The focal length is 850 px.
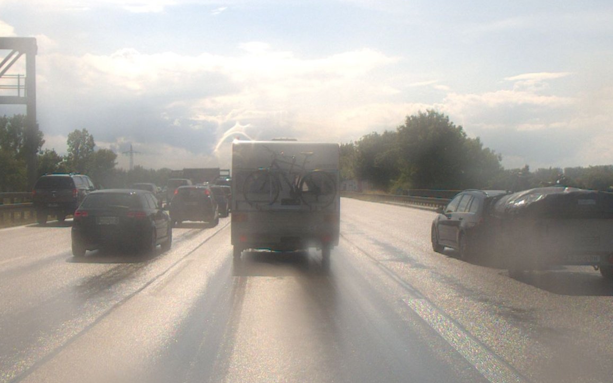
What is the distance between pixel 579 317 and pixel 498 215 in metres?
6.34

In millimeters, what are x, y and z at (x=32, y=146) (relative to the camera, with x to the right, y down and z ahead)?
(-12718, -1977, 39003)

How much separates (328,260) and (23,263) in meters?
5.87

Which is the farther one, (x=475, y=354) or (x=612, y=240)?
(x=612, y=240)

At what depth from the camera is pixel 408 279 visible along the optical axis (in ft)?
47.2

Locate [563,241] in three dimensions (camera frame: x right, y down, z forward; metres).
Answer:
(3.97, 0.74, 13.46)

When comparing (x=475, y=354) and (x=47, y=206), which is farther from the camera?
(x=47, y=206)

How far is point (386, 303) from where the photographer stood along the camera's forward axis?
11477 millimetres

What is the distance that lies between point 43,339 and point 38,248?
12.1 meters

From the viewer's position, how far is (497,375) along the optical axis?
713 cm

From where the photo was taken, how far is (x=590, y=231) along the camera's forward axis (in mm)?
13265

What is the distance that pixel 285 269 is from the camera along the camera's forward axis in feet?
52.9

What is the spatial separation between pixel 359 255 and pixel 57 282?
767 cm

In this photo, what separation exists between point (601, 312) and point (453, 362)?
11.9 ft

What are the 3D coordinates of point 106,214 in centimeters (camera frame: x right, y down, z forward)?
(-404, 44, 1704)

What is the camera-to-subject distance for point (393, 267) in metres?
16.2

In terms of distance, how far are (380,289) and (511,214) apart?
3.15 meters

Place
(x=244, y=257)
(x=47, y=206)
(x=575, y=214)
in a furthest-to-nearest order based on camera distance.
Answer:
(x=47, y=206) > (x=244, y=257) > (x=575, y=214)

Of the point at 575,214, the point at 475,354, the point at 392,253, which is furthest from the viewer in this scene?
the point at 392,253

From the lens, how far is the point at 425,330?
29.8ft

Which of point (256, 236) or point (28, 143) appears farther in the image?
point (28, 143)

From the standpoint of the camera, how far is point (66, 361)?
720 cm

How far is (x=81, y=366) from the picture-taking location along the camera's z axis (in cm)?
712
